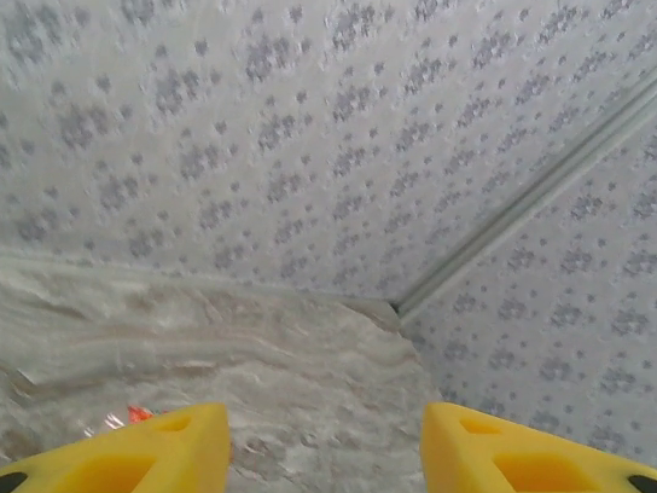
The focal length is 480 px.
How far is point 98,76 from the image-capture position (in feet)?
1.262

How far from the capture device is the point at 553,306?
0.761 m

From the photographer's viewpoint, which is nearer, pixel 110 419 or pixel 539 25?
pixel 110 419

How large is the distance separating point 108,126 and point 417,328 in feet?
2.259

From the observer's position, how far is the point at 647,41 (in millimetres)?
638

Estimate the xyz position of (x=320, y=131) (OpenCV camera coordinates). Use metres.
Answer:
(-0.009, -0.128, 0.528)

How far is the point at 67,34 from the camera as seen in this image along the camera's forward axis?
0.351m

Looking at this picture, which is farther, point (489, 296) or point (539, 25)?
point (489, 296)

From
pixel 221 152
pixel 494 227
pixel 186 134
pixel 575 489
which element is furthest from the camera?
pixel 494 227

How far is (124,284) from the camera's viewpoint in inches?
21.03

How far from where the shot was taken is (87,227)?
0.498m

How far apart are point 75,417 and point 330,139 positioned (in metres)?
0.378

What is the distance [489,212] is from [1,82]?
2.327 feet

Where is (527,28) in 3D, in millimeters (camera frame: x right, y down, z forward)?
(222, -244, 533)

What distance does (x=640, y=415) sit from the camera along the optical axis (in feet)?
2.164

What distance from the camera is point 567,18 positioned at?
1.795 ft

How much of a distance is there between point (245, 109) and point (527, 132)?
0.428 m

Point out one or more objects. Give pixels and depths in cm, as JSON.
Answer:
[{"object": "metal corner strip", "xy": [541, 184], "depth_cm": 78.4}]
